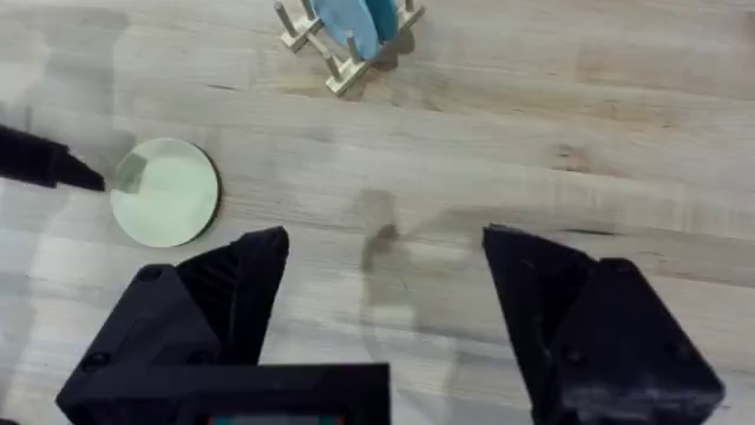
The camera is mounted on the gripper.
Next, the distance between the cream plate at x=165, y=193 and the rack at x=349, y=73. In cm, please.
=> Approx. 23.1 cm
